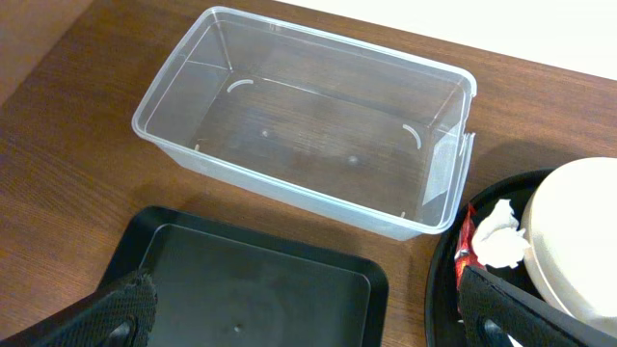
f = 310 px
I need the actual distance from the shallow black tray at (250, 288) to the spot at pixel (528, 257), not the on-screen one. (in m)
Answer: 0.282 m.
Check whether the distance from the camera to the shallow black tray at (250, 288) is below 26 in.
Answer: Yes.
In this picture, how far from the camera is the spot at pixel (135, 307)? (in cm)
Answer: 8.4 cm.
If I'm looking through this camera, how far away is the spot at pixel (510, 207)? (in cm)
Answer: 32.3 cm.
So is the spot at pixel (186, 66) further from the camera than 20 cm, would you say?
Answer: Yes.
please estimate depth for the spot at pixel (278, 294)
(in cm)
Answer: 32.8 cm.
